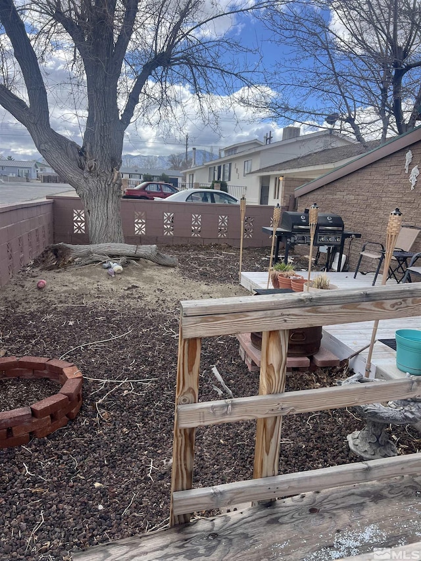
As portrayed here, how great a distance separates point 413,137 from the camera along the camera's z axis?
618cm

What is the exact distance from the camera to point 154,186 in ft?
61.6

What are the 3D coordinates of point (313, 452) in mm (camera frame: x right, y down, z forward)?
(650, 1089, 2395)

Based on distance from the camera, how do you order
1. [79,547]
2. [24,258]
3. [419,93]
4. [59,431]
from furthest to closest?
[419,93], [24,258], [59,431], [79,547]

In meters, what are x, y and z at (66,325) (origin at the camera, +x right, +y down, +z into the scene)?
(-1.65, 0.52, 4.33)

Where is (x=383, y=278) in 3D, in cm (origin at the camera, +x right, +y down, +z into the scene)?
(138, -2, 302)

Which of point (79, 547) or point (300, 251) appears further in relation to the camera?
point (300, 251)

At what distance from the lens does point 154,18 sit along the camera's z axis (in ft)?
21.9

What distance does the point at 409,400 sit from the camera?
227 centimetres

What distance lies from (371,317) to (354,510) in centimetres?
81

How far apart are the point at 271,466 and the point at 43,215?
24.6ft

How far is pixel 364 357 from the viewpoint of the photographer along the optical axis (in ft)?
10.5

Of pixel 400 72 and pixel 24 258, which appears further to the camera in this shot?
pixel 400 72

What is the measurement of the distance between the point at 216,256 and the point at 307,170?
26.4ft

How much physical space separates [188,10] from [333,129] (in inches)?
275

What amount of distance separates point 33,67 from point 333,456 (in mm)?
7392

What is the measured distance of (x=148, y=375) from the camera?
337 cm

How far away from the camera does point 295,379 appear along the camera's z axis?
3.26 m

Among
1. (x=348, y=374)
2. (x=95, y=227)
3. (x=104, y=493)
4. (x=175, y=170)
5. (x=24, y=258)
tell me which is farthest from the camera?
(x=175, y=170)

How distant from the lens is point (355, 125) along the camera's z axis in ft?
40.3

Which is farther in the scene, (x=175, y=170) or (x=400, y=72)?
(x=175, y=170)

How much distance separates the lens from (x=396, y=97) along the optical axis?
33.8ft

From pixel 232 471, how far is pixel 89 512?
0.81 meters
